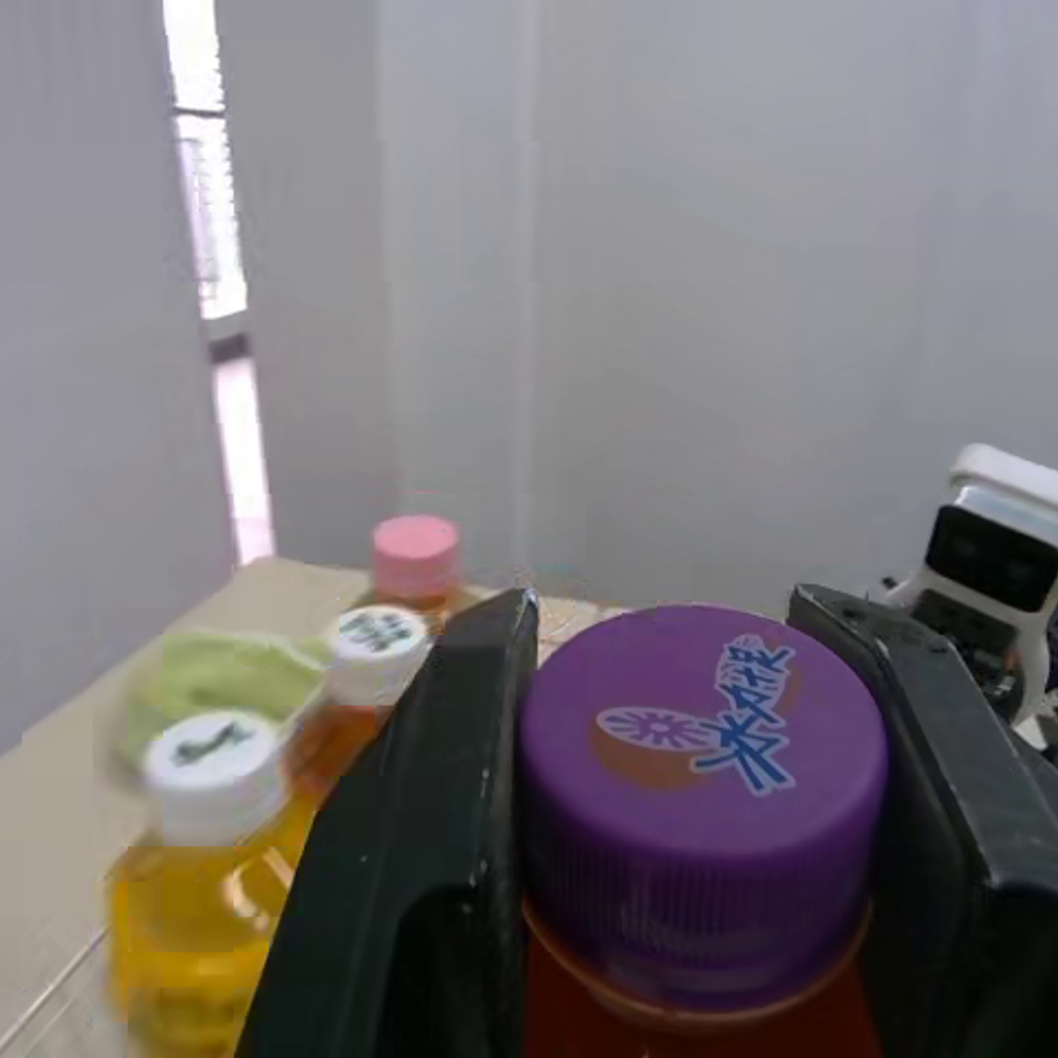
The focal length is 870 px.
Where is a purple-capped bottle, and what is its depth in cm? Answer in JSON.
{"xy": [702, 748], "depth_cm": 7.0}
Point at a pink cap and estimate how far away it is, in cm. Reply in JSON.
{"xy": [417, 545], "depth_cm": 29.3}
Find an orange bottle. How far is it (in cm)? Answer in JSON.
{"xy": [378, 640], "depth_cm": 25.8}
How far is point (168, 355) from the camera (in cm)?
89.9
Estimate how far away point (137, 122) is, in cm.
82.1
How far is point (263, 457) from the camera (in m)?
1.047
